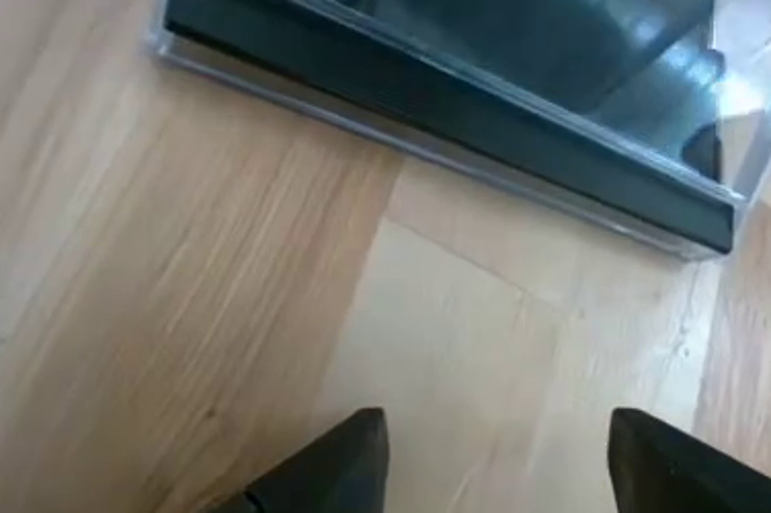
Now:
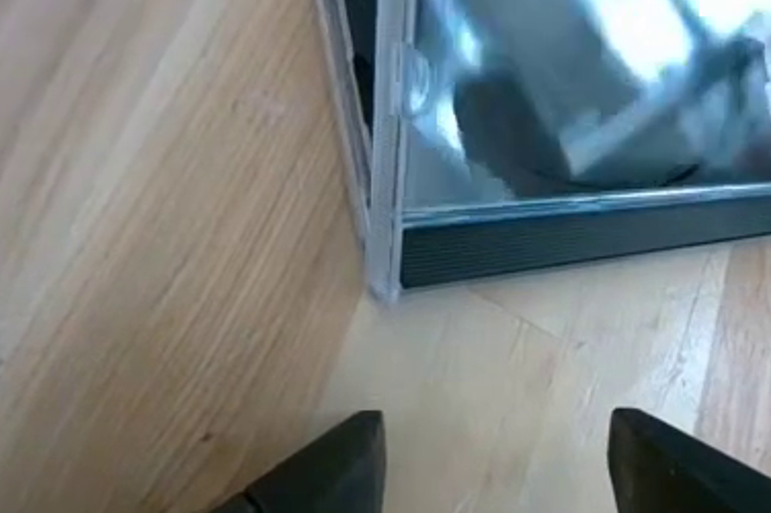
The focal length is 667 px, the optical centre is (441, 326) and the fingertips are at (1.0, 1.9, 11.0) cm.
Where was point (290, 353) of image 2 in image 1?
[293, 329]
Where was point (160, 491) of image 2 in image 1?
[165, 469]
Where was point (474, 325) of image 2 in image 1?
[477, 296]
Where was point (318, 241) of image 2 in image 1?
[320, 212]
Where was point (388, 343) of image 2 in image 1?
[392, 316]
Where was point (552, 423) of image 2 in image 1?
[557, 394]
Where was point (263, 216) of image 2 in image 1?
[262, 189]
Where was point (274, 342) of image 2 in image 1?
[277, 318]
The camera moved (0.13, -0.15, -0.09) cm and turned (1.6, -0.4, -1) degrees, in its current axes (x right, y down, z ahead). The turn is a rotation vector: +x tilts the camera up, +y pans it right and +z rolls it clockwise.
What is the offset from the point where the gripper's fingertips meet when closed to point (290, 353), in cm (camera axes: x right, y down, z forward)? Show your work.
Same point in image 1: (293, 329)
Lens distortion: small
Without the rotation = (293, 329) rotated by (-1.6, 0.4, 1) degrees = (298, 345)
Parallax in x = 298 - 290 = 8 px, too small to triangulate
Estimated depth ≈ 10.5 cm
Right of the camera = (x - centre x) * depth / focal length = (290 - 441) * 10.5 / 667 = -2.4 cm
Down from the camera = (y - centre y) * depth / focal length = (353 - 326) * 10.5 / 667 = 0.4 cm
Offset = (right, down, depth) - fingertips = (-2.4, 0.4, 10.5) - (1.0, 1.9, 11.0) = (-3.4, -1.5, -0.5) cm
Is that point where the fingertips would close? maybe
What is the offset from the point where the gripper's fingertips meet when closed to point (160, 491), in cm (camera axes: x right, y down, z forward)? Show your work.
Same point in image 1: (165, 469)
Lens distortion: small
Without the rotation = (165, 469) rotated by (-1.6, 0.4, 1) degrees = (166, 483)
Parallax in y = 483 - 491 = -8 px, too small to triangulate
Estimated depth ≈ 9.3 cm
Right of the camera = (x - centre x) * depth / focal length = (160 - 441) * 9.3 / 667 = -3.9 cm
Down from the camera = (y - centre y) * depth / focal length = (491 - 326) * 9.3 / 667 = 2.3 cm
Offset = (right, down, depth) - fingertips = (-3.9, 2.3, 9.3) - (1.0, 1.9, 11.0) = (-4.9, 0.4, -1.7) cm
Is that point where the fingertips would close? maybe
